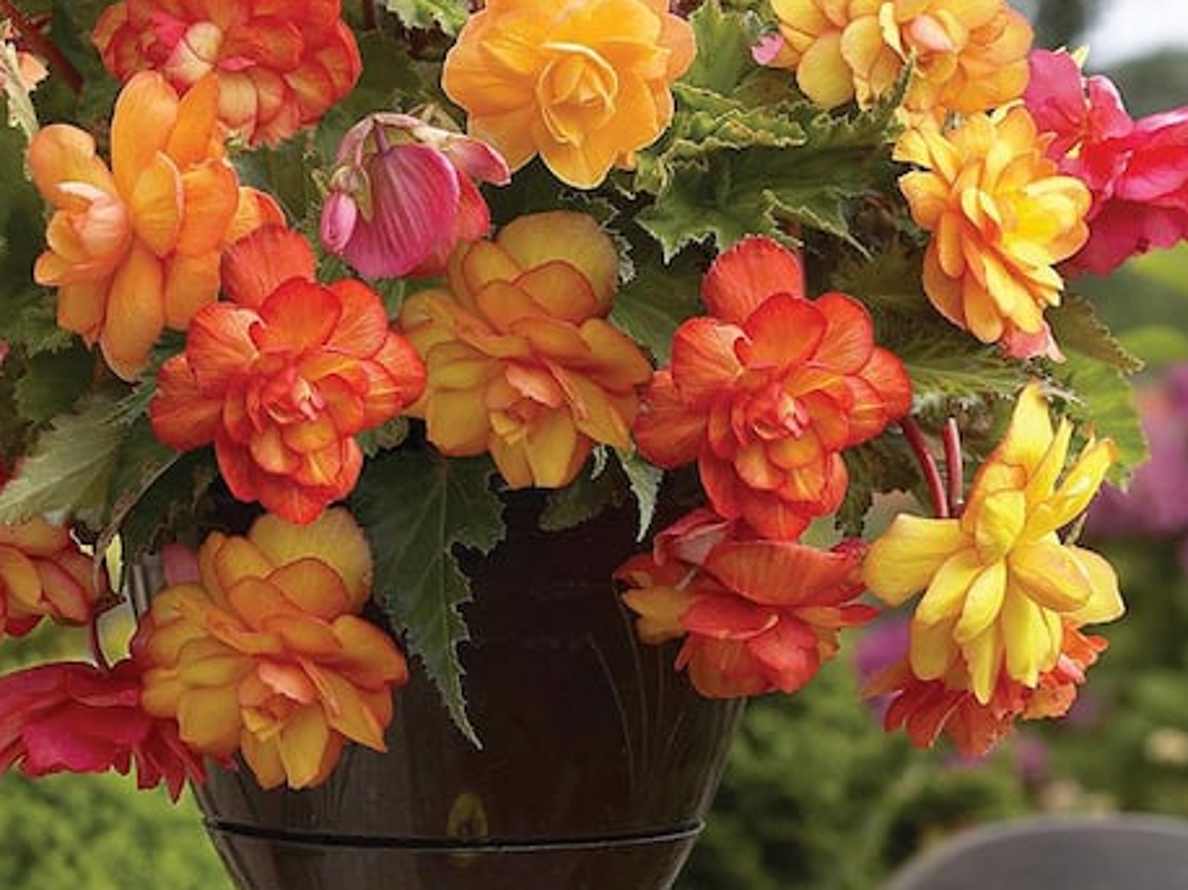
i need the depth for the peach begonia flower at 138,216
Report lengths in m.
1.452 meters
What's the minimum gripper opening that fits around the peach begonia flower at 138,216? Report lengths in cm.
11.4 centimeters
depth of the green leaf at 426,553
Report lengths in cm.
153.2 centimeters
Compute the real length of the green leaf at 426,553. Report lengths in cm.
12.8 centimeters
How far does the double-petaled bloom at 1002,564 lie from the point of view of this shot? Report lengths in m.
1.506 meters
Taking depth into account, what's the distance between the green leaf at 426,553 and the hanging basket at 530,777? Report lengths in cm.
16.0 centimeters
